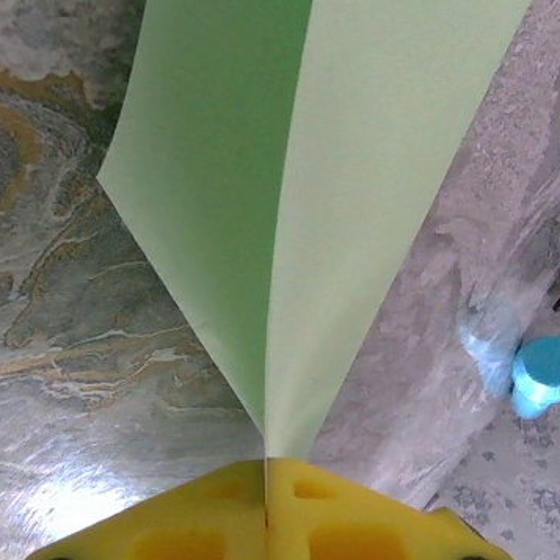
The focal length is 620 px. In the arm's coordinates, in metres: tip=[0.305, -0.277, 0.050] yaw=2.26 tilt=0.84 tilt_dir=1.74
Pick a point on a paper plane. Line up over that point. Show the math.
Paper plane: at (278, 121)
Spot straight below the gripper: (126, 355)
Offset right in the image ≈ 0.014 m
Offset up in the image ≈ 0.055 m
Image right, in the arm's axes = (cos(yaw), sin(yaw)) = (cos(2.26), sin(2.26)) = (-0.636, 0.772)
Image up, in the arm's axes = (-sin(yaw), cos(yaw)) = (-0.772, -0.636)
Move = offset right · image right + offset up · image up = 0.014 · (-0.636, 0.772) + 0.055 · (-0.772, -0.636) = (-0.051, -0.024) m
New position = tip + move = (0.305, -0.277) + (-0.051, -0.024) = (0.254, -0.301) m
Distance to move = √((-0.051)² + (-0.024)²) = 0.056 m
Lined up before moving (within 0.02 m)? 0.056 ≥ 0.02, so no
